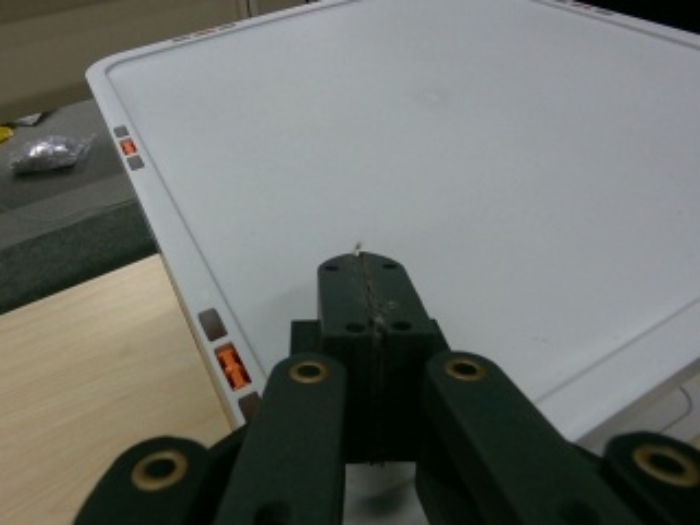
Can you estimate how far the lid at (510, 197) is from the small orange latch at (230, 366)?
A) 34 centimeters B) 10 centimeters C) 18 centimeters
B
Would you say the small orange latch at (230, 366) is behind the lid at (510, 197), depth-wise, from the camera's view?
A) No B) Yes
A
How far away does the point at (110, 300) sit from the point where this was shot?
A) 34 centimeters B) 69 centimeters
A
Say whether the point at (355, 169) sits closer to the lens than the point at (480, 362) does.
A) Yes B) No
B
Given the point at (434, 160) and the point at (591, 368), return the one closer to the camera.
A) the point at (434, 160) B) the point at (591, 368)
B
